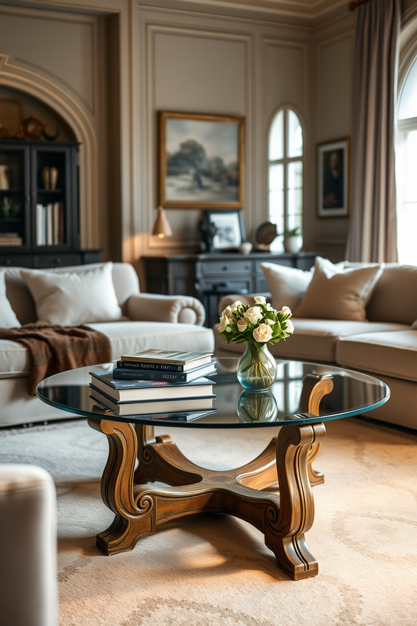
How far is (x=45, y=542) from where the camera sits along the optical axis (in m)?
1.01

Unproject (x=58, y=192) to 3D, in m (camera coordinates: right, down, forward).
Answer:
(-1.34, -1.08, 5.84)

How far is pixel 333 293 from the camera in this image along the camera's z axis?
4.19m

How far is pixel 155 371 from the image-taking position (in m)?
2.08

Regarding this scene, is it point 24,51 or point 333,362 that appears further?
point 24,51

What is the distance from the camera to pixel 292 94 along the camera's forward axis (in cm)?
658

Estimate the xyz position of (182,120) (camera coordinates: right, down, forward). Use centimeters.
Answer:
(-24, -180, 611)

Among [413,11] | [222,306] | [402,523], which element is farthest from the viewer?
[413,11]

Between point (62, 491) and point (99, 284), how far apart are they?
1.86 metres

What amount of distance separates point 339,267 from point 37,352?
2145 mm

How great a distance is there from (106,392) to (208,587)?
27.0 inches

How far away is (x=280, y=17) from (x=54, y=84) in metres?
2.29

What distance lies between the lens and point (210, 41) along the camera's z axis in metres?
6.16

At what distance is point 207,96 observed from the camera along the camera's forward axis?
621 cm

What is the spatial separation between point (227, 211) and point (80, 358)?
326cm

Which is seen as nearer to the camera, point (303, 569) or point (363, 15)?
point (303, 569)

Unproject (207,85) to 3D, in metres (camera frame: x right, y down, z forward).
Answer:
(-0.01, -2.16, 6.20)

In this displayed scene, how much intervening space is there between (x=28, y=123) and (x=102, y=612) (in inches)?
194

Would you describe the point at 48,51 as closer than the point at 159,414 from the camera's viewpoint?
No

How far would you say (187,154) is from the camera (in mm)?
6164

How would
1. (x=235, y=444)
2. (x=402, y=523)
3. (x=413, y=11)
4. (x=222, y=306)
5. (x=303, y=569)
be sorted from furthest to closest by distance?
1. (x=413, y=11)
2. (x=222, y=306)
3. (x=235, y=444)
4. (x=402, y=523)
5. (x=303, y=569)

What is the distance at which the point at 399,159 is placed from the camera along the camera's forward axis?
5.60 metres

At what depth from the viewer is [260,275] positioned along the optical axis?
6.07m
